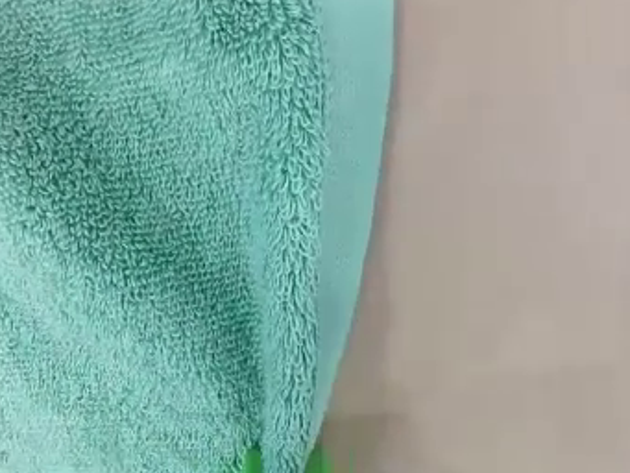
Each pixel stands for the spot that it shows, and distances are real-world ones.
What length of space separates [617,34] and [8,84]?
5.20 inches

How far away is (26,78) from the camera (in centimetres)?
13.2

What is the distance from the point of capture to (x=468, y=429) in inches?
6.11

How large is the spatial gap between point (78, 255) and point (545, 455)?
123mm

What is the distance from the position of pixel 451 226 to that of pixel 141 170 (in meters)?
0.067

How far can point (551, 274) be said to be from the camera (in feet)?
0.481

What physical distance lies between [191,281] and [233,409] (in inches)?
1.26

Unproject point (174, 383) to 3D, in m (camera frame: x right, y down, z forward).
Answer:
(-0.032, 0.033, 0.148)

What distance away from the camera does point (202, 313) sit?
145mm

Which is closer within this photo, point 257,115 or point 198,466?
point 257,115

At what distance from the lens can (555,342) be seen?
150 mm

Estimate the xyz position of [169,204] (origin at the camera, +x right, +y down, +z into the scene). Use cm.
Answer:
(-3.1, -0.7, 14.0)

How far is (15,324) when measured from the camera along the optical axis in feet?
0.474

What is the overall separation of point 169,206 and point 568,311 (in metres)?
0.093

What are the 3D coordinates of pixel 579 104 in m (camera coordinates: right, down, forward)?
(0.058, -0.030, 0.138)

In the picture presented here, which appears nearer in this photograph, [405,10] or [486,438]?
[405,10]

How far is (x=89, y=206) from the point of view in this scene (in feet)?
0.453

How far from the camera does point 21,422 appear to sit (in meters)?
0.152

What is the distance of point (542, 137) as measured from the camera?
13.9 centimetres

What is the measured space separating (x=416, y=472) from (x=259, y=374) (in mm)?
47

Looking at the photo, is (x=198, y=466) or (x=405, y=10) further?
(x=198, y=466)
